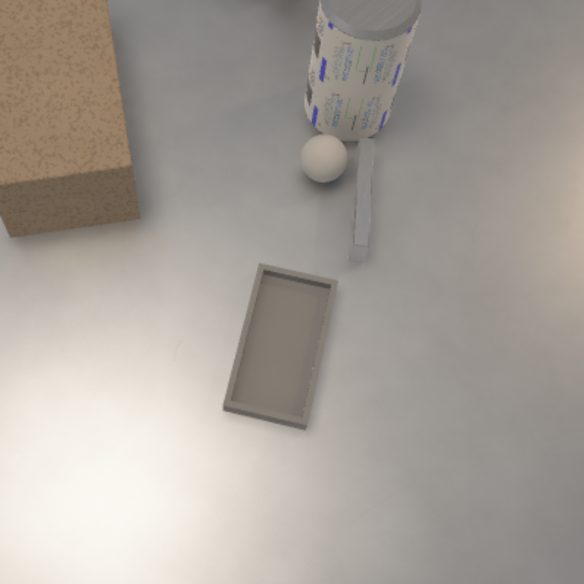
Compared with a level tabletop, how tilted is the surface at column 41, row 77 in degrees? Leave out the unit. 0
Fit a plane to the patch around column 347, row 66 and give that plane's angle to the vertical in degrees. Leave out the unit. 0
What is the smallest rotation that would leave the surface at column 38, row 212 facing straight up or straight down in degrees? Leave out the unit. 90
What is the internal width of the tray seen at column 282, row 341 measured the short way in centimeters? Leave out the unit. 4.8
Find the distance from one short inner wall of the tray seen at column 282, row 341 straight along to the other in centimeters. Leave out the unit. 9.9
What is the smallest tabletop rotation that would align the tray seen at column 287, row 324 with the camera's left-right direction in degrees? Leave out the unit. 78
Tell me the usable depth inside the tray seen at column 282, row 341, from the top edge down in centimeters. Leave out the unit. 0.8
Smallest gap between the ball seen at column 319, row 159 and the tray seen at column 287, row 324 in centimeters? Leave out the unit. 7.5
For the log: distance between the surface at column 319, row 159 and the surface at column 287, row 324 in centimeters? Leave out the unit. 12.2
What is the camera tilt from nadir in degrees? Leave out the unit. 25
